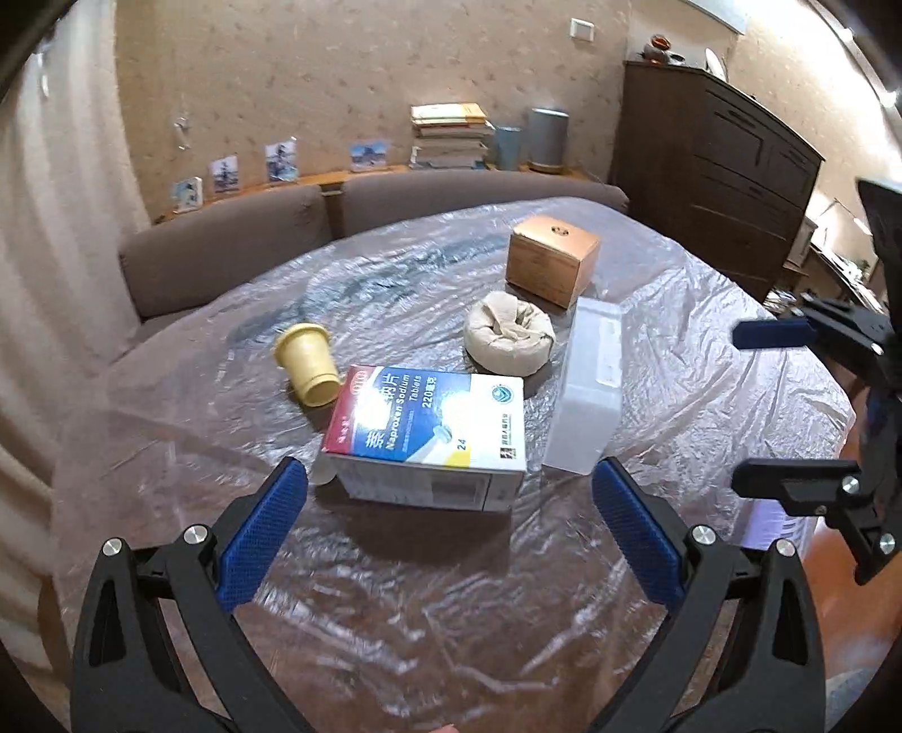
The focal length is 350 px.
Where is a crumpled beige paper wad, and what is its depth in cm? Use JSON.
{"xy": [511, 336], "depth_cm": 19.5}
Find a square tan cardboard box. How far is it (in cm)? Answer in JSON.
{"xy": [552, 259], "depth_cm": 23.3}
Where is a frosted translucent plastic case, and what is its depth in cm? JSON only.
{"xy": [589, 389], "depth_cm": 13.2}
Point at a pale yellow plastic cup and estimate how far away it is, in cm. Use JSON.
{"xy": [307, 364], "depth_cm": 17.8}
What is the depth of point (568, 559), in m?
0.132
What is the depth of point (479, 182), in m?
0.935
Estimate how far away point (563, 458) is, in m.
0.154
